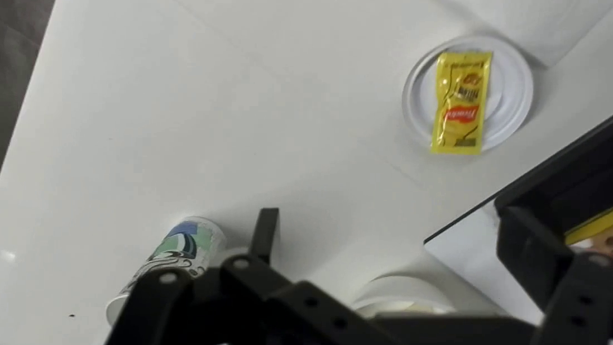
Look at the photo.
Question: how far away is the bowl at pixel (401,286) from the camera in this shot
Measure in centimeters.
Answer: About 40.4 cm.

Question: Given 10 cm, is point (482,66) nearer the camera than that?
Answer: No.

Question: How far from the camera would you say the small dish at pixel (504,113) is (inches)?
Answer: Estimated at 12.3 in.

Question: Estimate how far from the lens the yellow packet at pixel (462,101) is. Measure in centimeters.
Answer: It's 31.1 cm away.

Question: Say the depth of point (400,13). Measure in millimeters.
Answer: That's 289 mm.

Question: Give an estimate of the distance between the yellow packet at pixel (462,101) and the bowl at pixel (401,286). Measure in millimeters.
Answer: It comes to 193 mm.

